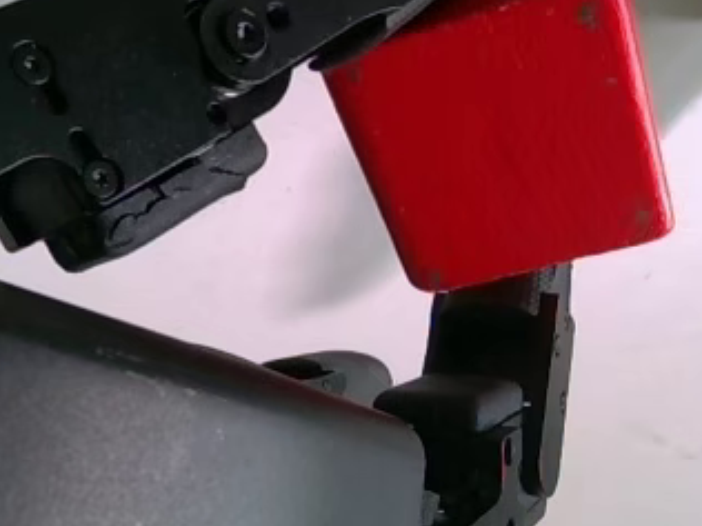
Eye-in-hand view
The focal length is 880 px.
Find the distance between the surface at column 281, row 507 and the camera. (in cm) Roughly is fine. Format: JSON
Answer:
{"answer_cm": 8}
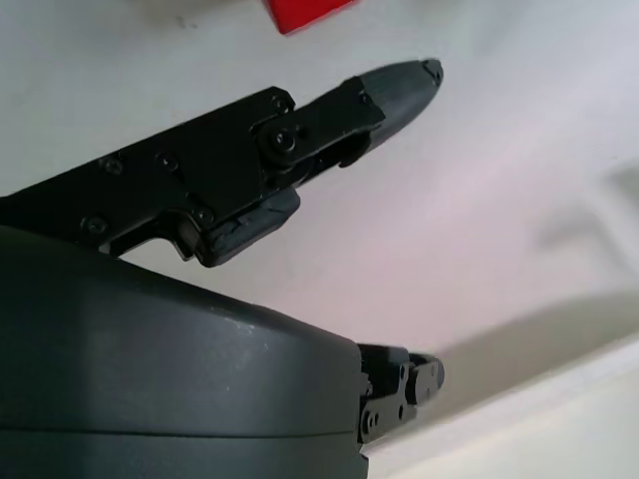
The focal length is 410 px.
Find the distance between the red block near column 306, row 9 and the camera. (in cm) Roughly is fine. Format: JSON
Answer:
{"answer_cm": 21}
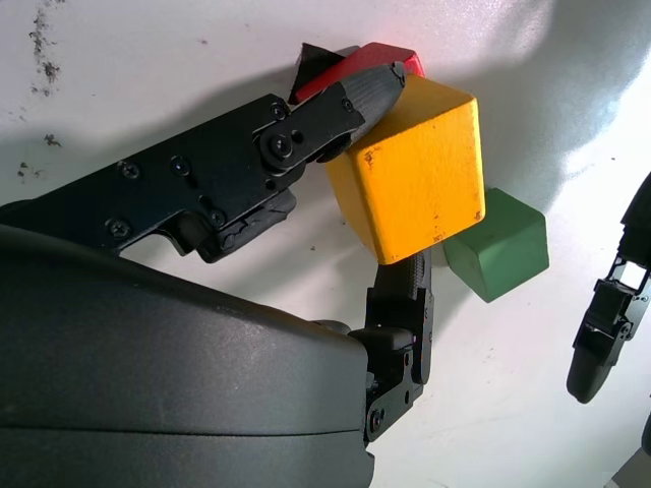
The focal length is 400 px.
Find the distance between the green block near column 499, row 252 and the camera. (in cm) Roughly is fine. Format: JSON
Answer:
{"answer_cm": 23}
